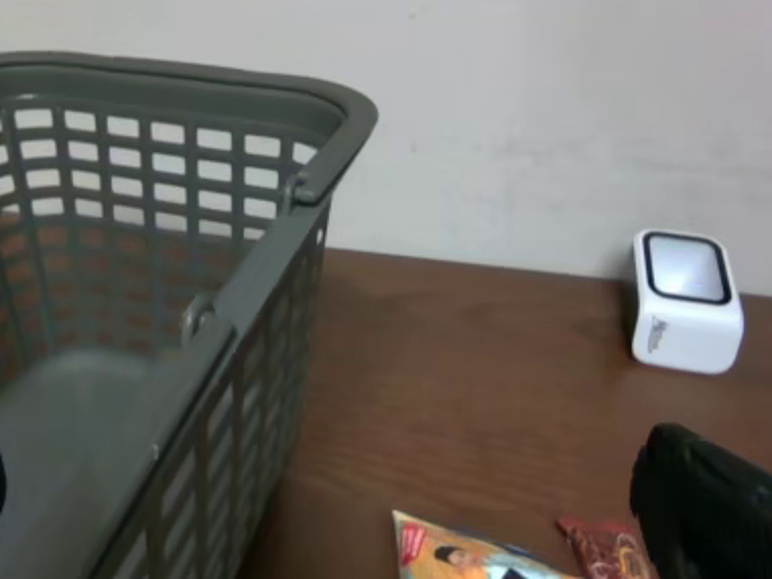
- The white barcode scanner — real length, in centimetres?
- Best guess, 13.5 cm.
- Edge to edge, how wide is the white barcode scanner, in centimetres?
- 8.9 cm
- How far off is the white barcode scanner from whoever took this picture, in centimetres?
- About 59.4 cm from the camera.
